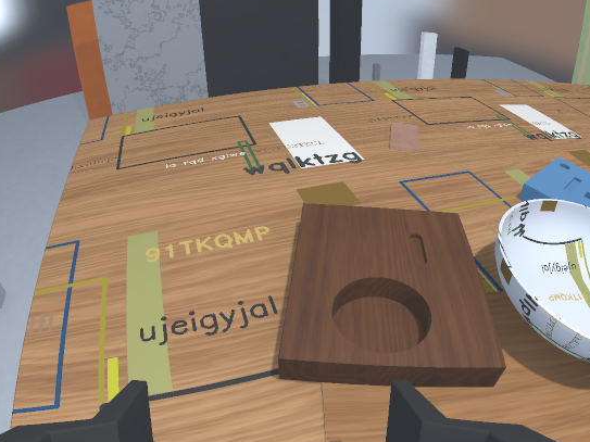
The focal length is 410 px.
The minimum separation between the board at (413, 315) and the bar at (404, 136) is 5 inches.
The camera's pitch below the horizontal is 36 degrees.
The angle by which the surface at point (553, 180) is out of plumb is 90 degrees.
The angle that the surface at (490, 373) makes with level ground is 89 degrees.
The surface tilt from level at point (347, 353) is 0 degrees.
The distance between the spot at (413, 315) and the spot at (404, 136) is 10 inches.
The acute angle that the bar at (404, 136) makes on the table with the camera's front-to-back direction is 13 degrees.
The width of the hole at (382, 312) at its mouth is 2 inches.
